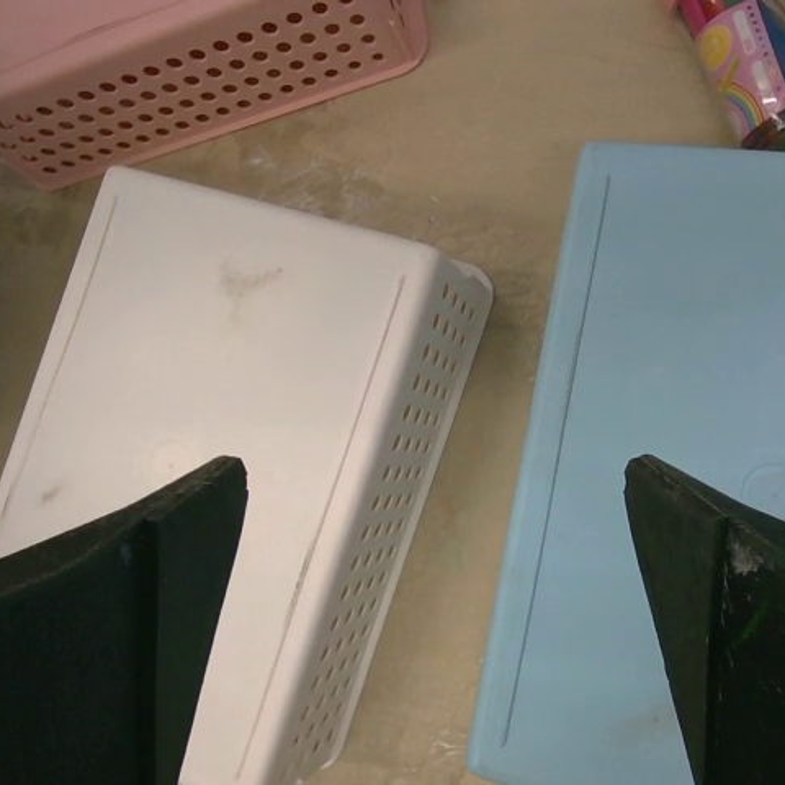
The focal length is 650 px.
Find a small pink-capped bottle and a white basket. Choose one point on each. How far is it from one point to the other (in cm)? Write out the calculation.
Small pink-capped bottle: at (756, 58), depth ≈ 29.2 cm
White basket: at (216, 376), depth ≈ 29.9 cm
Difference in the image plane ≈ 29.0 cm
Depth difference = 29.9 - 29.2 = 0.7 cm
Straight-line distance = sqrt(difference in the image plane^2 + depth difference^2) = sqrt(29.0^2 + 0.7^2) = 29.0 cm
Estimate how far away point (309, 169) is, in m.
0.40
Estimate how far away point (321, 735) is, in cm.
32.6
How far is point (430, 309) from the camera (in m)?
0.29
